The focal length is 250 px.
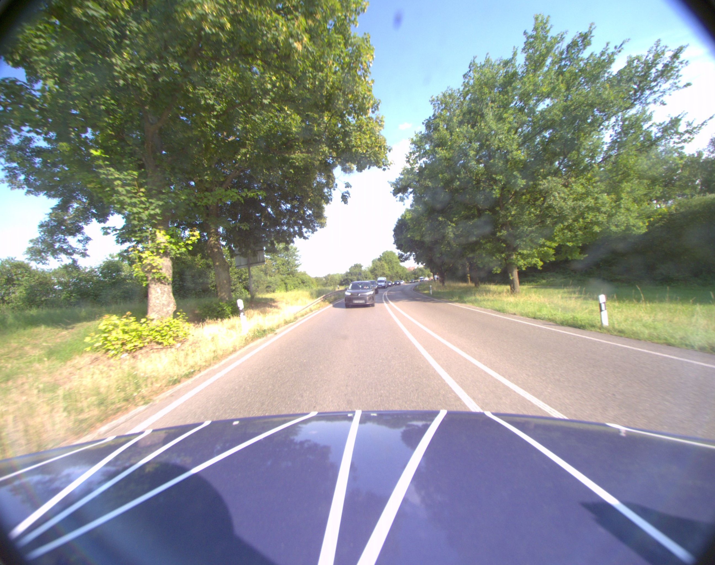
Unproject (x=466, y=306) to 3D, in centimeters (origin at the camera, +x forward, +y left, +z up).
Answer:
(1541, -663, -129)

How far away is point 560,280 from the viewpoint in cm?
3476

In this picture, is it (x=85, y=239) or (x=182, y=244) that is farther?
(x=85, y=239)

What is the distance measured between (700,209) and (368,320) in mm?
31448

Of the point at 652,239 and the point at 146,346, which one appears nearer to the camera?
the point at 146,346

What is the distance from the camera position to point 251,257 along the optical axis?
52.3 ft

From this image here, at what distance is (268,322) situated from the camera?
9.19 meters

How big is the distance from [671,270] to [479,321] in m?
28.8

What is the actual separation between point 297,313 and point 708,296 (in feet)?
83.6

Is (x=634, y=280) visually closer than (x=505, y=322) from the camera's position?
No

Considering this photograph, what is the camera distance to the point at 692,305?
14.2 metres

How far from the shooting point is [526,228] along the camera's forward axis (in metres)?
13.6

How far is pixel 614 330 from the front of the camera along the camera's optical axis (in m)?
7.00

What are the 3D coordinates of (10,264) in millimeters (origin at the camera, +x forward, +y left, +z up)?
(14400, 19965, 1165)

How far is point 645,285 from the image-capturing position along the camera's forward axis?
24414 mm

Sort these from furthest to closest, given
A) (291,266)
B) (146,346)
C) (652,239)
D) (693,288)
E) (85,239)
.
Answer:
(291,266)
(652,239)
(693,288)
(85,239)
(146,346)

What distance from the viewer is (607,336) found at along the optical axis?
6.68 m

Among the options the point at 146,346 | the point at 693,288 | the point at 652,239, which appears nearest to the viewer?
the point at 146,346

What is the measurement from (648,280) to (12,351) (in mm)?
41781

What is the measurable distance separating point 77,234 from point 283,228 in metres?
6.55

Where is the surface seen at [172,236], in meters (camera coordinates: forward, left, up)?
(6.14, 4.55, 1.20)

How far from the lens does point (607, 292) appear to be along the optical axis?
21.6m

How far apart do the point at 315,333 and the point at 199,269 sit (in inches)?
801
